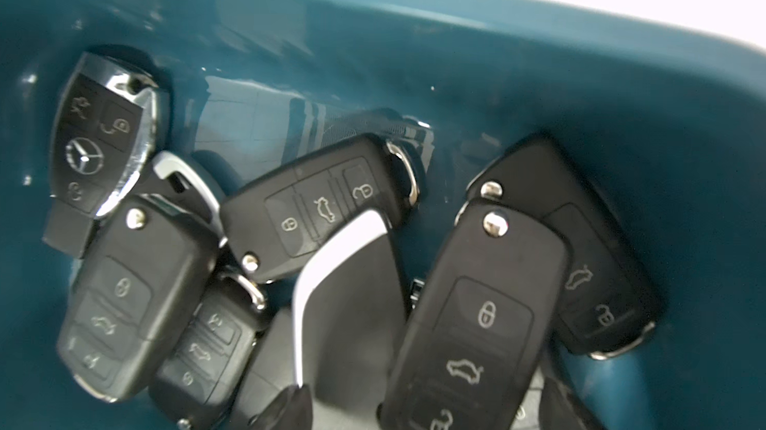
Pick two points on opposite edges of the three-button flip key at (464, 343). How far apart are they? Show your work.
Real span ≈ 3.4 cm
Edge pixels: (409, 321), (533, 371)
Span in pixels = √((533 − 409)² + (371 − 321)²) = 134 px
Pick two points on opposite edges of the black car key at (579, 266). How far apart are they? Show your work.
Real span ≈ 6.8 cm
Edge pixels: (505, 152), (631, 347)
Span in pixels = √((631 − 505)² + (347 − 152)²) = 232 px
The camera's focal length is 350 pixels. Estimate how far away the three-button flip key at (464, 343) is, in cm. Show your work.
Depth = focal length × real span / span in pixels = 350 × 3.4 / 134 = 8.9 cm
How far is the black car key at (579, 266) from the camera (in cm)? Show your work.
Depth = focal length × real span / span in pixels = 350 × 6.8 / 232 = 10.3 cm
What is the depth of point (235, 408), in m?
0.129
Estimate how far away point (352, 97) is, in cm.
12.1
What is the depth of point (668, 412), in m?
0.102
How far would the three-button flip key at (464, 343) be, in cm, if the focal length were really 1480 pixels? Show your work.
Depth = focal length × real span / span in pixels = 1480 × 3.4 / 134 = 37.6 cm
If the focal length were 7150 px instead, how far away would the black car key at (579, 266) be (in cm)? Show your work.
Depth = focal length × real span / span in pixels = 7150 × 6.8 / 232 = 209.6 cm
